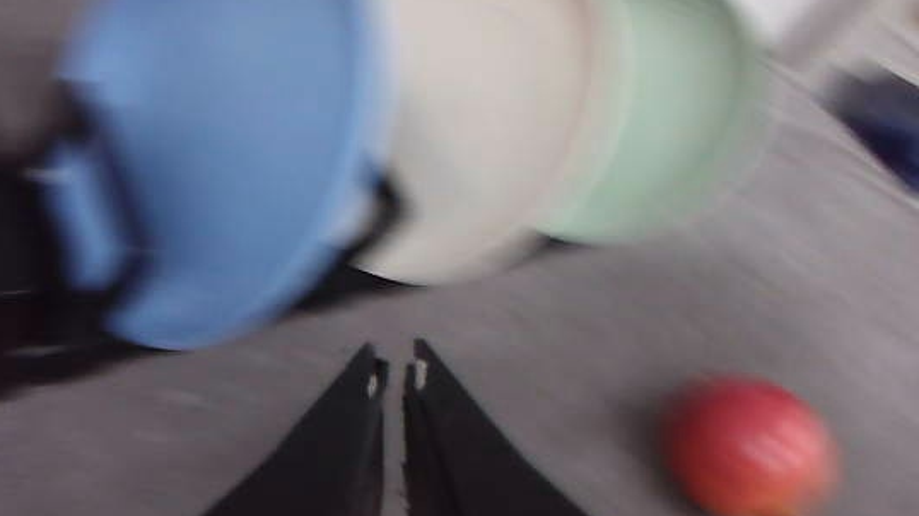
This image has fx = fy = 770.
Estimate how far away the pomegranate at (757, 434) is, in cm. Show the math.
Real size: about 7.9 cm
Endpoints: (711, 515), (783, 389)
Size in the image = sqrt((783 - 711)^2 + (515 - 389)^2) = 145 px
Depth = focal length * real size / size in the image = 770 * 7.9 / 145 = 42.0 cm
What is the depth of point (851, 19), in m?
1.483
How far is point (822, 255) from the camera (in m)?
0.693
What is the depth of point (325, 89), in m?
0.303
